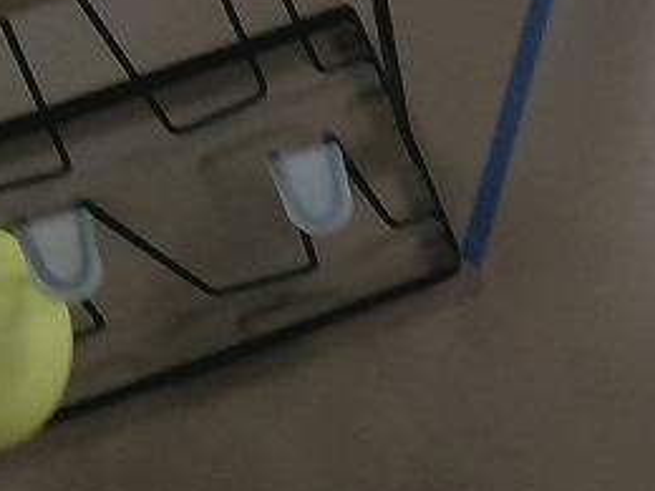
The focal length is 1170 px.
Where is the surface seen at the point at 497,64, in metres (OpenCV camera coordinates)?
(0.075, -0.079, 0.518)

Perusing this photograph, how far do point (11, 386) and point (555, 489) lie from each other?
0.677 feet

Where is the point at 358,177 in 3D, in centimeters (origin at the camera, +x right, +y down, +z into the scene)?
(1.4, -2.8, 50.1)

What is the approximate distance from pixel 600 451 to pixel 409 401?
0.079 meters

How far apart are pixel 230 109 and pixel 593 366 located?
19.0cm

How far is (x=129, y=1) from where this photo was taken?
0.552 m

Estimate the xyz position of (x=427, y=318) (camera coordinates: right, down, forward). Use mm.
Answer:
(41, 30, 480)

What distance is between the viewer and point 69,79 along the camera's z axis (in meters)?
0.540

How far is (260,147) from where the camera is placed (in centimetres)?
51.6

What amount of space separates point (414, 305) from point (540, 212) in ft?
0.219

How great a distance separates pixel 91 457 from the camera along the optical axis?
0.476 m

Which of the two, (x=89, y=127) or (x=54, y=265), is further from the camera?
(x=89, y=127)

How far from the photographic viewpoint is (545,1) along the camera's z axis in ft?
1.730

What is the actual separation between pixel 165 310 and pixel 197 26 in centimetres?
13.3

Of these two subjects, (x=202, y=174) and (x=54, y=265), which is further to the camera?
(x=202, y=174)

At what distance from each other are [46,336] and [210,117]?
16.4 cm

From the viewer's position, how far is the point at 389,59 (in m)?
0.462

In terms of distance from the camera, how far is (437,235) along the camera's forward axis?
1.615 ft

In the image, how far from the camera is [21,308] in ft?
1.242

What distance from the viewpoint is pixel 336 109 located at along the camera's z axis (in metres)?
0.518
